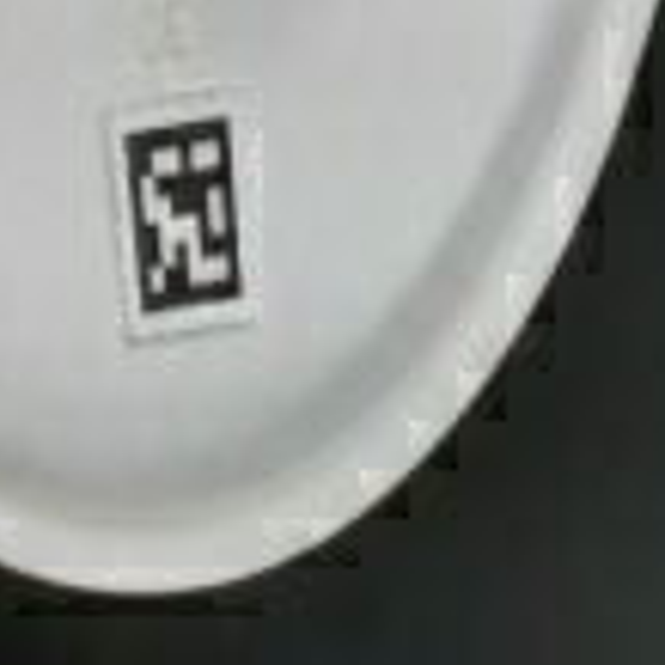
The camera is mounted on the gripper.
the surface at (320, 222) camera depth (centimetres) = 17.1
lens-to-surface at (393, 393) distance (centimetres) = 15.9
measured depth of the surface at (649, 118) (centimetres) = 18.8
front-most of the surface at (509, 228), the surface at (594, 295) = surface at (509, 228)
